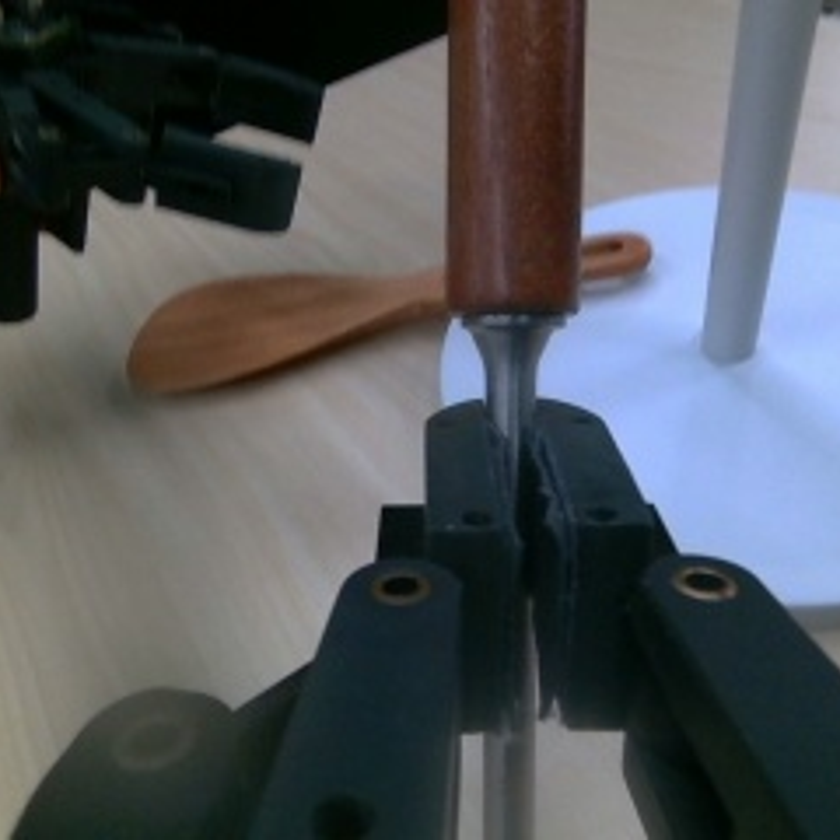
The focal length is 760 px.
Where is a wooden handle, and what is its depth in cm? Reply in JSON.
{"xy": [512, 36], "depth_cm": 8.8}
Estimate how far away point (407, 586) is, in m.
0.063
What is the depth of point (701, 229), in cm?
32.0
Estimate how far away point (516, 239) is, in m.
0.090
